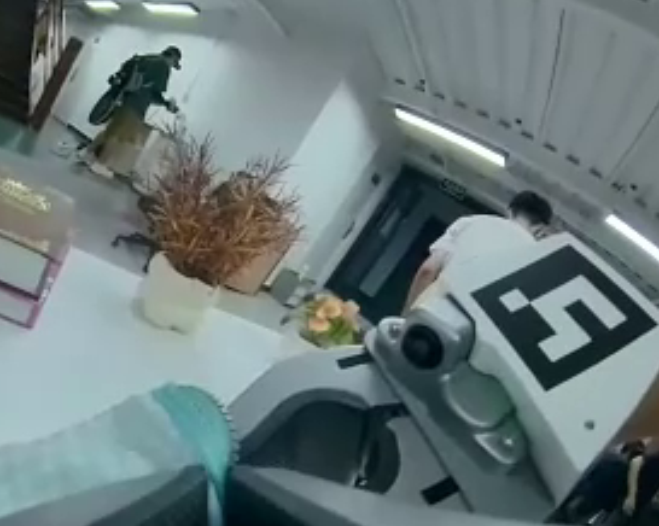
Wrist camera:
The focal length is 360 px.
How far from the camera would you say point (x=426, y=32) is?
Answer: 284.4 centimetres
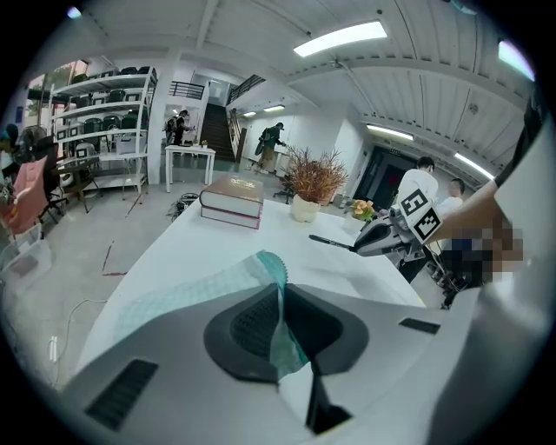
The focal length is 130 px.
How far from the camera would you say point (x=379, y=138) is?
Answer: 313.7 centimetres
